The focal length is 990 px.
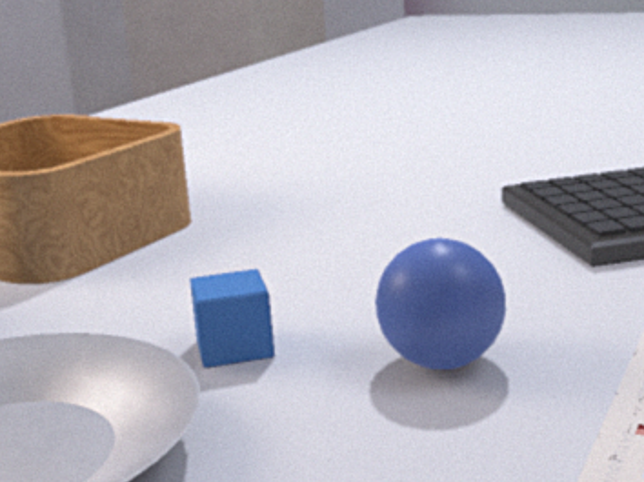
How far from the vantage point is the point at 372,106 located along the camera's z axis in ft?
3.319

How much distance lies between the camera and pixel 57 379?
43.4 cm

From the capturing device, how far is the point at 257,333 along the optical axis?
0.454 m

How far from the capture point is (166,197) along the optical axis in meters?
0.639

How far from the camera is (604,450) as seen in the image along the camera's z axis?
364 millimetres

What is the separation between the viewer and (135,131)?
2.238 ft

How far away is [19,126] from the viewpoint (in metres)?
0.713
